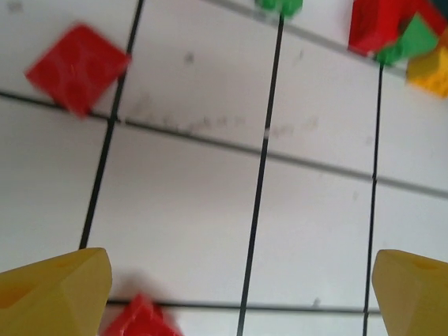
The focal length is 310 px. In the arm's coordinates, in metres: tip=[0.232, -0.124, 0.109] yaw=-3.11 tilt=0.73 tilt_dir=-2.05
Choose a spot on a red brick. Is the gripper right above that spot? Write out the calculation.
Red brick: at (140, 319)
Going straight down, the gripper lands at: (172, 232)
Offset right in the image: about -0.018 m
Offset up in the image: about -0.041 m
Image right, in the arm's axes = (cos(yaw), sin(yaw)) = (cos(-3.11), sin(-3.11)) = (-1.000, -0.032)
Image up, in the arm's axes = (-sin(yaw), cos(yaw)) = (0.032, -1.000)
Move = offset right * image right + offset up * image up = -0.018 * (-1.000, -0.032) + (-0.041) * (0.032, -1.000) = (0.017, 0.042) m
Goal = tip + move = (0.232, -0.124) + (0.017, 0.042) = (0.249, -0.082) m
Length of the move = sqrt(0.017^2 + 0.042^2) = 0.045 m
Lined up (within 0.02 m)? 0.045 >= 0.02, so no
